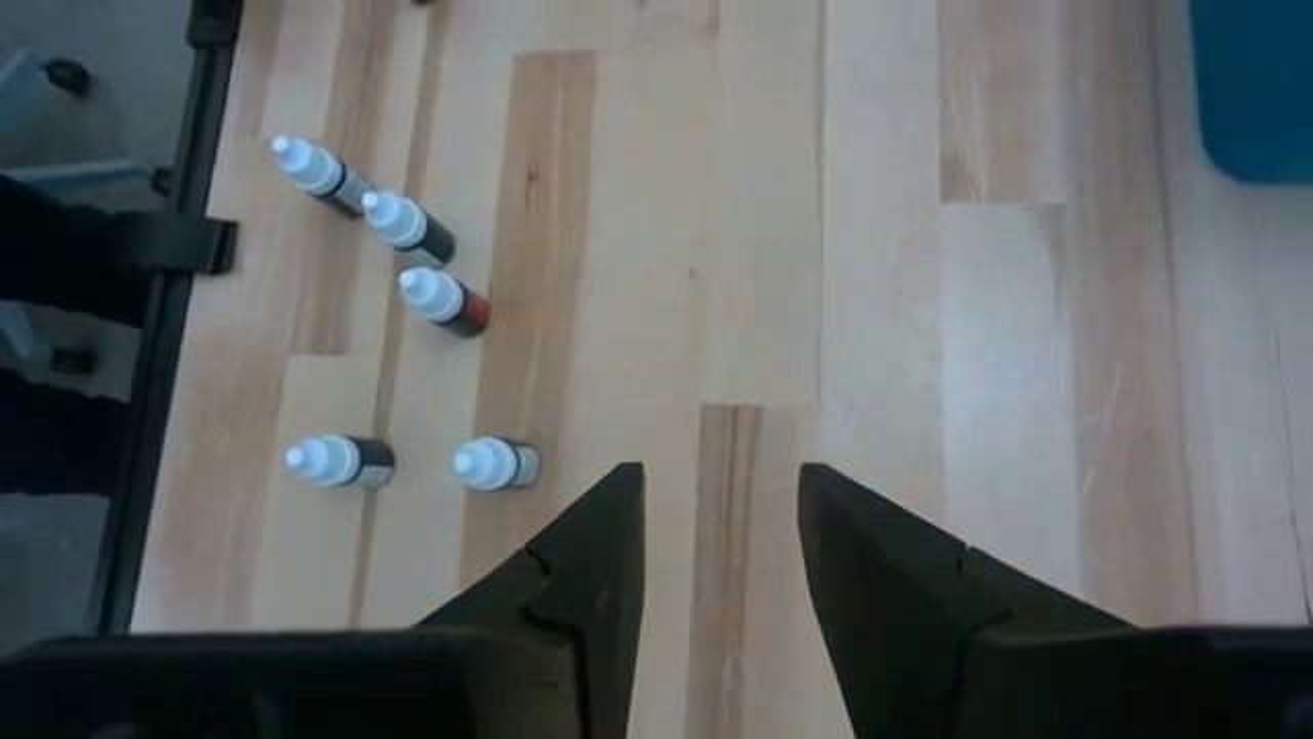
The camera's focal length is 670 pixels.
Which is safer from a crop that removes the top part of the photo, the white-capped bottle seen at (335, 460) or the tiny white cap seen at (431, 288)?

The white-capped bottle

Starting at the middle of the photo, does the path to the white-capped bottle seen at (335, 460) head towards or away from the right border?

Away from

